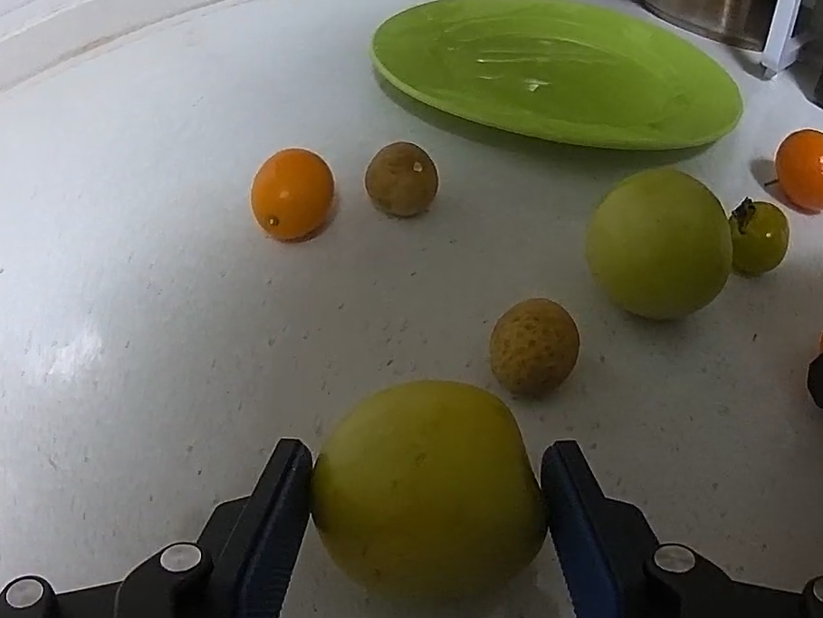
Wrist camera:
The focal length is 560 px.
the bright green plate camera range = 309 millimeters
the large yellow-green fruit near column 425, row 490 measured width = 43 millimeters
